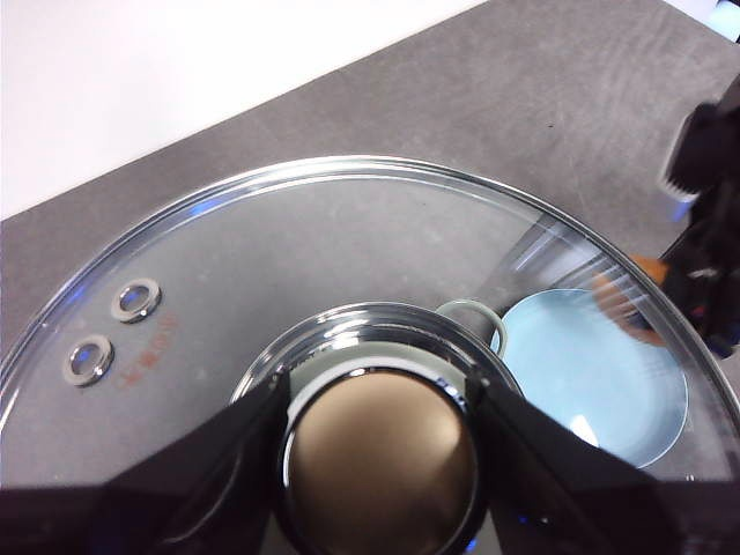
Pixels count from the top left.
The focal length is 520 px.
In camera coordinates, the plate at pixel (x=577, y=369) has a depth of 22 inches.
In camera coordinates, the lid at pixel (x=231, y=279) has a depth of 23 inches.
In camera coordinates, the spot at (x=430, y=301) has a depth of 23 inches.
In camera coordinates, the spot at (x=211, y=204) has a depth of 9 inches.
